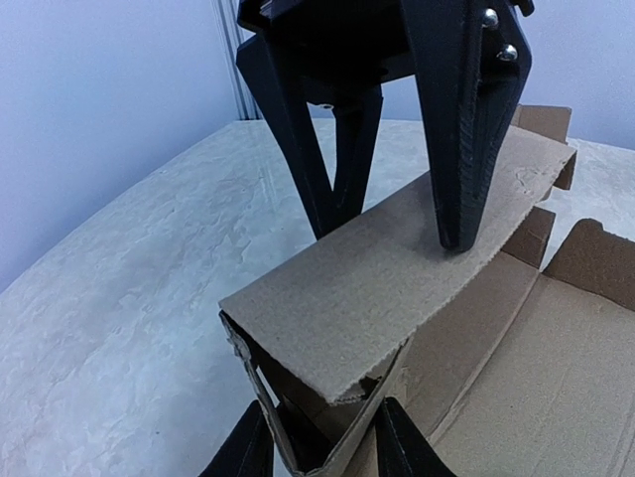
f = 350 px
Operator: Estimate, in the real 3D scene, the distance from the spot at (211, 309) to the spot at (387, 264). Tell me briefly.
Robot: Somewhere around 16.5 centimetres.
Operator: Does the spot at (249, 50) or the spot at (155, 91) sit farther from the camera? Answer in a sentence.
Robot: The spot at (155, 91) is the farther one.
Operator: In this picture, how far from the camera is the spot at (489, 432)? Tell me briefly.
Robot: 12.8 centimetres, roughly.
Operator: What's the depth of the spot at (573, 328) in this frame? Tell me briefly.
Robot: Looks like 15.7 centimetres.
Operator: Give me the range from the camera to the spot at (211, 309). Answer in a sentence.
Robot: I'd estimate 22.4 centimetres.
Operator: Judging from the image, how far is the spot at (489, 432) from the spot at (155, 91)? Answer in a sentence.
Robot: That's roughly 56.0 centimetres.
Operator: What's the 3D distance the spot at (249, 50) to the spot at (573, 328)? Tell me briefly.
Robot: 21.0 centimetres or so.
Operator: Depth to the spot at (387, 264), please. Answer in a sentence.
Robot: It's roughly 9.1 centimetres from the lens.
